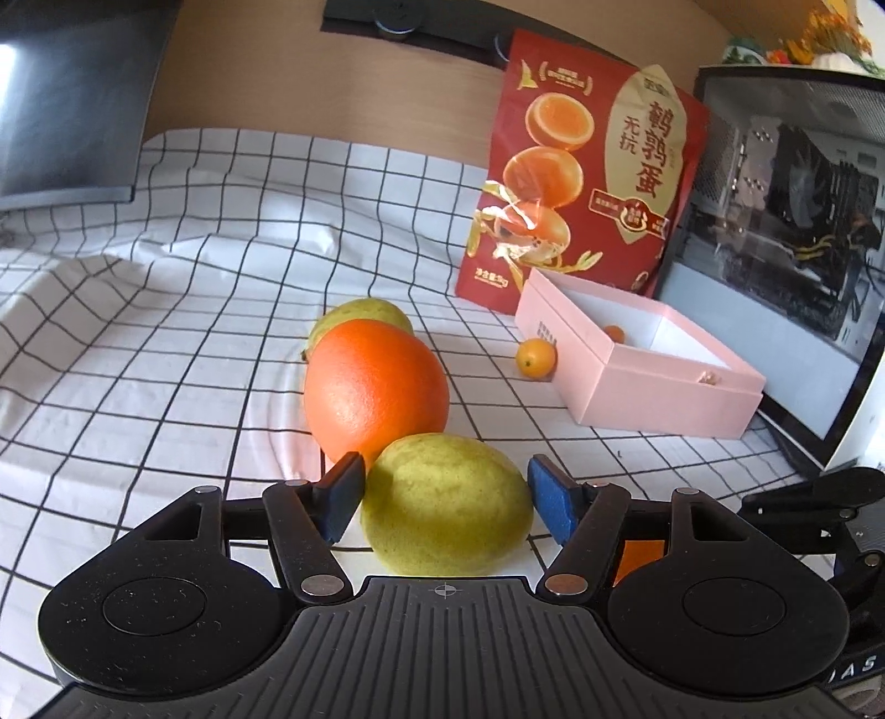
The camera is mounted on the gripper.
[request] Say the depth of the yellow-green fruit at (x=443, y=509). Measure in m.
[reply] Maybe 0.120 m.
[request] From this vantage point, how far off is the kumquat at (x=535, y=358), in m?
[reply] 0.334 m from the camera.
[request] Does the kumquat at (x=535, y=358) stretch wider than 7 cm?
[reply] nope
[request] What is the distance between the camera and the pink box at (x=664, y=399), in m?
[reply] Depth: 0.292 m.
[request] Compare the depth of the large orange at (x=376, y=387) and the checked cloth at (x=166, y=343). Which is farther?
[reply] That's the checked cloth.
